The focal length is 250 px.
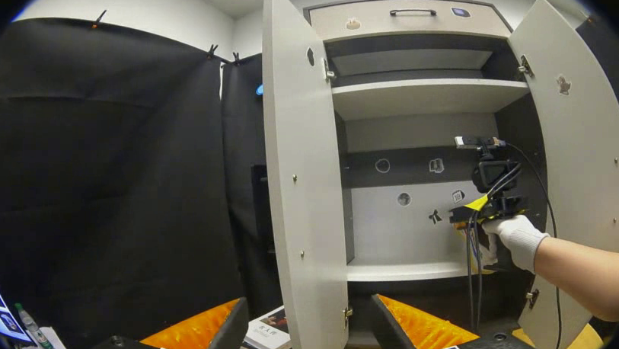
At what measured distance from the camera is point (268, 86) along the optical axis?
0.787 ft

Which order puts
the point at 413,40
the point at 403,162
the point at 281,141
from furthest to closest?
the point at 403,162
the point at 413,40
the point at 281,141

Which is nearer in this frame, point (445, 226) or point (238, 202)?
point (445, 226)

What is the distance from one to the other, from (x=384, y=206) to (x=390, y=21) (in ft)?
1.850

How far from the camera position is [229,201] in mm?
1087

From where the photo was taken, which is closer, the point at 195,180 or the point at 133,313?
the point at 133,313

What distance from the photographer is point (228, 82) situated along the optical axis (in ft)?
3.737

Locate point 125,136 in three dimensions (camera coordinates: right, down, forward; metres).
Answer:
(-0.664, -0.178, 0.689)

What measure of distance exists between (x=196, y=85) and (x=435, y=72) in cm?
98.4

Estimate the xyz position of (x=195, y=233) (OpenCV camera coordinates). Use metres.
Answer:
(-0.472, 0.264, 0.895)

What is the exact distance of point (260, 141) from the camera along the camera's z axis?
3.542 feet

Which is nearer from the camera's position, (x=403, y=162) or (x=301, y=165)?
(x=301, y=165)

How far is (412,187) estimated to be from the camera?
2.155 ft

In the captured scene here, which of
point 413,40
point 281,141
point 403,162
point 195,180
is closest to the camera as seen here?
point 281,141

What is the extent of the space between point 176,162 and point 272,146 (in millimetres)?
811

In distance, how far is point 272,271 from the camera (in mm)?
1013

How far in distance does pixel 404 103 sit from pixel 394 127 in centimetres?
13.8

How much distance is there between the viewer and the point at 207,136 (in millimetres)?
1023

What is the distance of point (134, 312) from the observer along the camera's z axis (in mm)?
574

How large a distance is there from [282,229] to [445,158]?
1.946ft

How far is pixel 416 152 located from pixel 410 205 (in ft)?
0.571

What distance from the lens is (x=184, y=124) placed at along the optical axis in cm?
92.3

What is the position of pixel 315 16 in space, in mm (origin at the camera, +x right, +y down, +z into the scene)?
(11, -442, 478)
